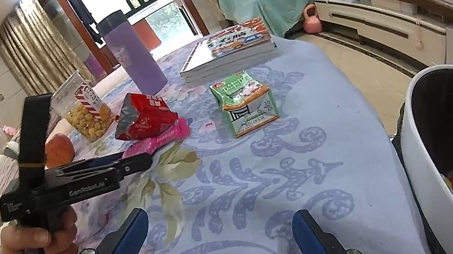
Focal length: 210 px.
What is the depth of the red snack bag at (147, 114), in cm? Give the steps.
Physical size ≈ 5.2 cm
Edge pixels: (145, 138), (150, 95)
Apparent size = sqrt((150 - 145)^2 + (138 - 95)^2) = 43 px
Distance = focal length * physical size / apparent size = 210 * 5.2 / 43 = 25.4 cm
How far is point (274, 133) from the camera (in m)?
0.169
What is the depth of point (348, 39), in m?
1.122
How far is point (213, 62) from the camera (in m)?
0.299
